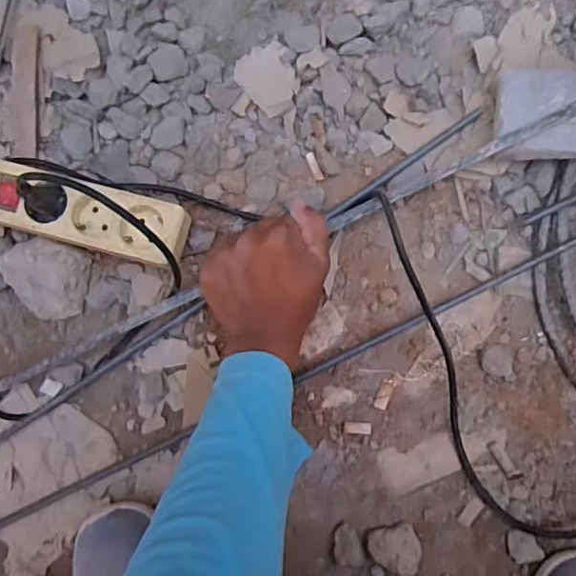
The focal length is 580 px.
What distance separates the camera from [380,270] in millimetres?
526

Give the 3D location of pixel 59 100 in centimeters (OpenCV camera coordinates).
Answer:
(-21.8, -17.9, 53.3)

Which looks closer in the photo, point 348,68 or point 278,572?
point 278,572

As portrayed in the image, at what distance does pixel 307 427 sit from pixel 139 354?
167mm

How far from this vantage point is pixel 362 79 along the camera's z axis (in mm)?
522

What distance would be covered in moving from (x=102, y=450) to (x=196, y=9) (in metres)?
0.42

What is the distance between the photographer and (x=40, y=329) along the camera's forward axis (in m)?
0.55

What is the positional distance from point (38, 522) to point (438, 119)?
0.51m

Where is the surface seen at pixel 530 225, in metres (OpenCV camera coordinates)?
(0.213, -0.057, 0.514)

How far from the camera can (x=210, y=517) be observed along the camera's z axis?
331mm

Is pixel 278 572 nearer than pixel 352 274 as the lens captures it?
Yes

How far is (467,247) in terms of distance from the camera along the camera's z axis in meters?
0.52

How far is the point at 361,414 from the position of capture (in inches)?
20.56

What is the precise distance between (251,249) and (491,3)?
32.6cm

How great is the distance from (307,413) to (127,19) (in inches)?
15.94

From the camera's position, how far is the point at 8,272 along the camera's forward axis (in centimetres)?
53.8

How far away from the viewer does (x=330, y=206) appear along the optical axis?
529 mm

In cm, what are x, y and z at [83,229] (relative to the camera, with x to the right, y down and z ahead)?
(-18.3, -5.3, 50.5)

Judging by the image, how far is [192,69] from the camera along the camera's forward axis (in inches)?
21.06

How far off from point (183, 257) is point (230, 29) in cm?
22.2

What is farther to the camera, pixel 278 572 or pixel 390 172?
pixel 390 172
